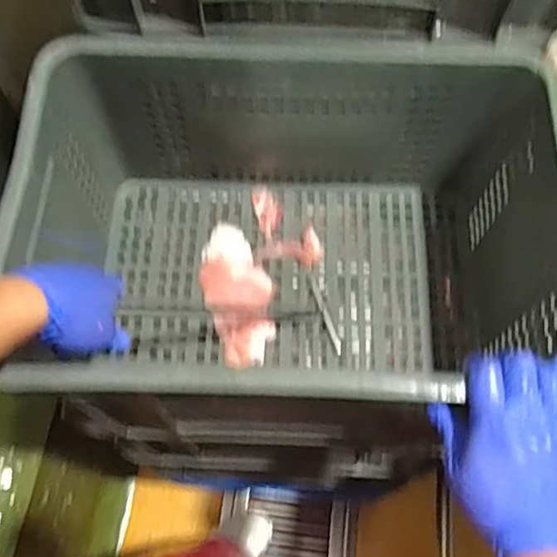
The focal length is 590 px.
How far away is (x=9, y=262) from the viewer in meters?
0.506

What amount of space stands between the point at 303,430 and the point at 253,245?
25.4cm

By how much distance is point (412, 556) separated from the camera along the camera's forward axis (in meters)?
1.247

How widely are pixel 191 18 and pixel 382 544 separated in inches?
44.42

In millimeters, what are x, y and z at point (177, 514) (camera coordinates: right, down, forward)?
(-227, 530, 1328)

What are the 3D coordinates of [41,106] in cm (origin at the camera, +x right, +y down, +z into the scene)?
(-22.9, -16.6, 56.5)

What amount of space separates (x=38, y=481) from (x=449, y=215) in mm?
748

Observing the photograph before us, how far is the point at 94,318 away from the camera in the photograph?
469 mm

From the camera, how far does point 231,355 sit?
27.85 inches

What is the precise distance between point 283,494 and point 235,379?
3.130 ft

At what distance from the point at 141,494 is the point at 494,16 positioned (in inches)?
46.32

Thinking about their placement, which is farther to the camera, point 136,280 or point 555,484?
point 136,280

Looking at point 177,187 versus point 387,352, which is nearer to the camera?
point 387,352

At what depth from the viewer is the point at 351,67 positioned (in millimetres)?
594

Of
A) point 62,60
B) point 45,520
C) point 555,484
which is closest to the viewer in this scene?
point 555,484

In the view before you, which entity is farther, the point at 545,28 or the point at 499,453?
the point at 545,28

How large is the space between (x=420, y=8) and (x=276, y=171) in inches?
11.15

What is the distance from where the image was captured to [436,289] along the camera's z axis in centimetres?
74.3

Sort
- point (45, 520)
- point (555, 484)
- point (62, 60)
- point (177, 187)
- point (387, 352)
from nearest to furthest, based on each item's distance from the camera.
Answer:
point (555, 484) < point (62, 60) < point (387, 352) < point (177, 187) < point (45, 520)

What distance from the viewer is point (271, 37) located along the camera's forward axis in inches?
23.56

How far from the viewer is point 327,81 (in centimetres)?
61.0

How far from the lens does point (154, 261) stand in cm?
76.9

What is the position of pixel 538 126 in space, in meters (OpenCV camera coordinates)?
(0.255, -0.150, 0.582)
